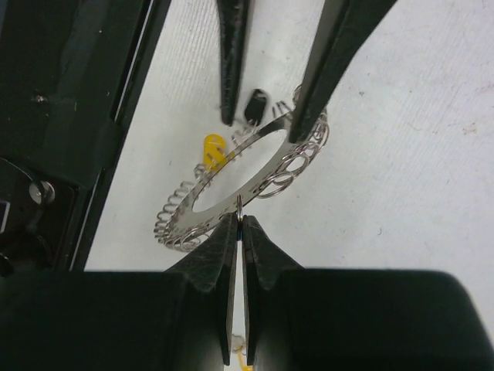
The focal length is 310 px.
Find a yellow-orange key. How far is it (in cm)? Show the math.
Pixel: (214, 144)
Edges: (214, 169), (215, 135)
Size in pixels = √((215 − 214)² + (169 − 135)²) = 34 px
Physical size ≈ 3.8 cm
Depth = focal length × physical size / size in pixels = 310 × 3.8 / 34 = 34.6 cm
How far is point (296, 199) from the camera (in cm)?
35.3
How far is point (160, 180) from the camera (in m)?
0.353
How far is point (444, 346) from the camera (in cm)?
2.8
